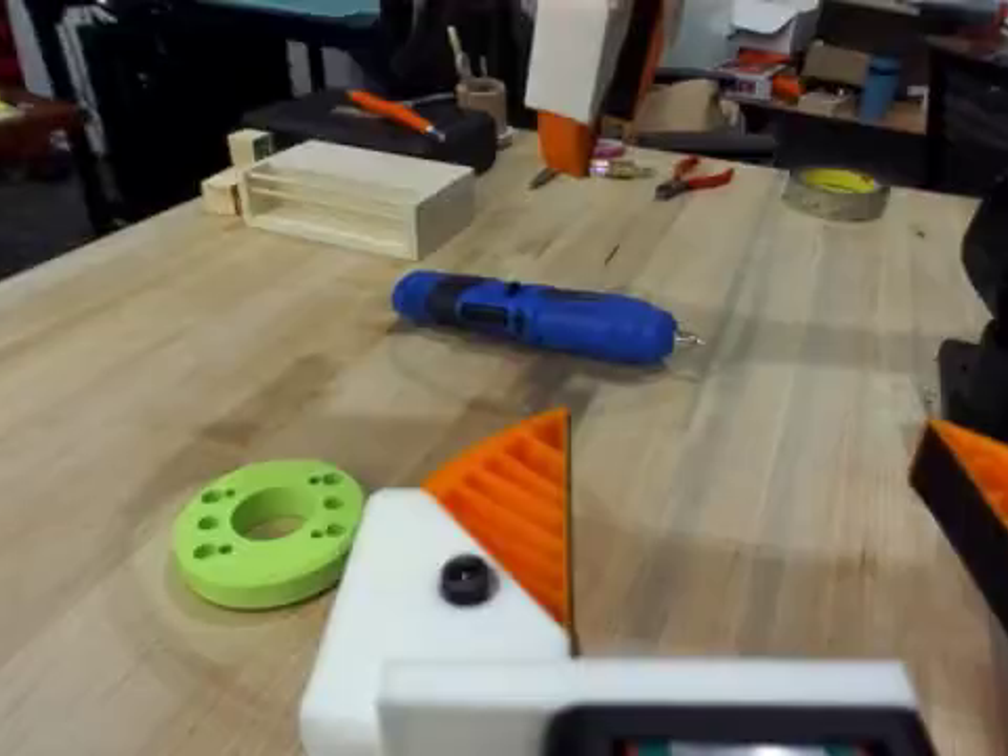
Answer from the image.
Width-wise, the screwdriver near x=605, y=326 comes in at 1.7 inches.
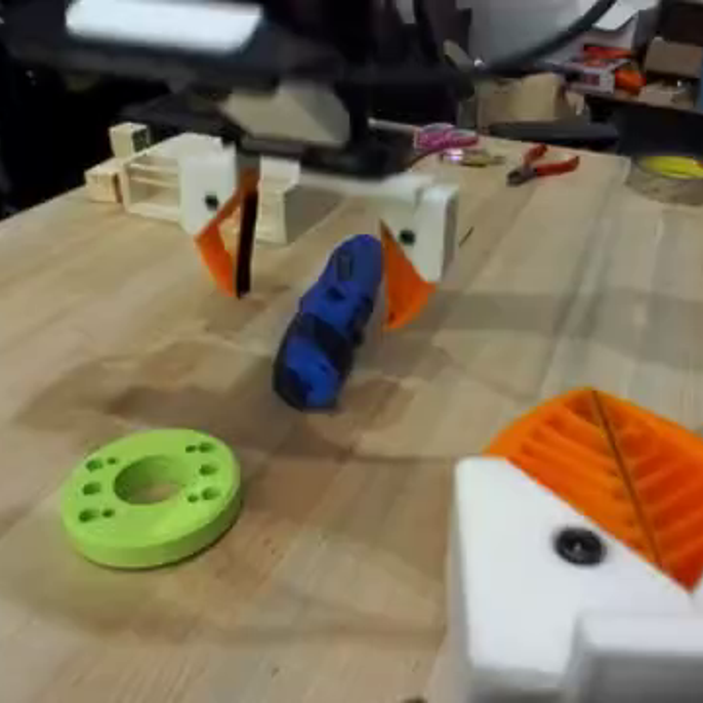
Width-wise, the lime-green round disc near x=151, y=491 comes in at 3.4 inches.
